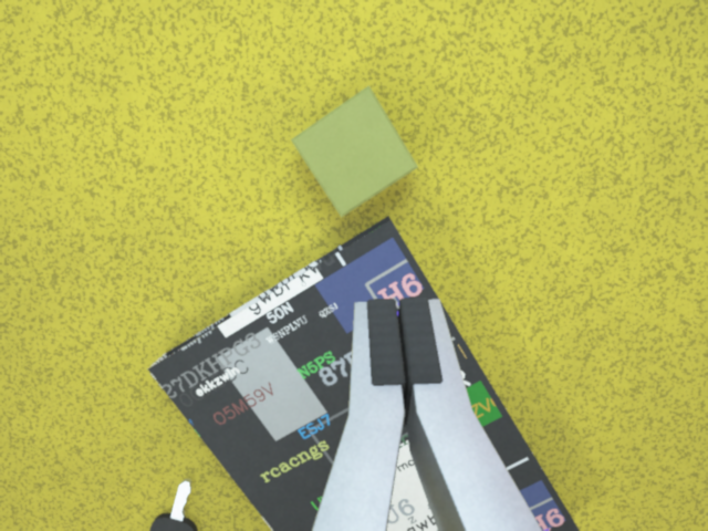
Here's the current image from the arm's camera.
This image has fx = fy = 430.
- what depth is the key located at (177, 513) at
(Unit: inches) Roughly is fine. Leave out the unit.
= 8
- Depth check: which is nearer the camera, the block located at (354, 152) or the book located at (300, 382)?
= block
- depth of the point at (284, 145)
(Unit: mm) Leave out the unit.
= 177
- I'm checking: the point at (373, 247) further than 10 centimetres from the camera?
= Yep.
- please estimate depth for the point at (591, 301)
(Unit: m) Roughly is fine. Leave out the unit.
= 0.19
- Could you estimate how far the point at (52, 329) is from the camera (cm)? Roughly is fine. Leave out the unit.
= 20
